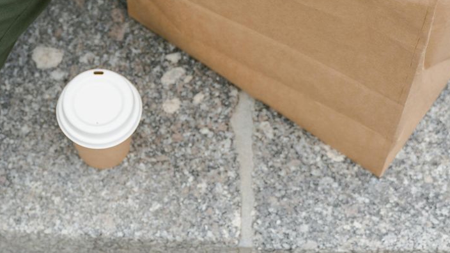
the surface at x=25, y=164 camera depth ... 1.43 meters
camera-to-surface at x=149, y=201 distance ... 1.39 meters
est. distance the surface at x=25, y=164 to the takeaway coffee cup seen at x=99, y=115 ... 0.17 meters
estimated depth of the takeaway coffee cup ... 1.30 meters
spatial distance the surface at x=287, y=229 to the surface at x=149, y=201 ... 0.15 meters
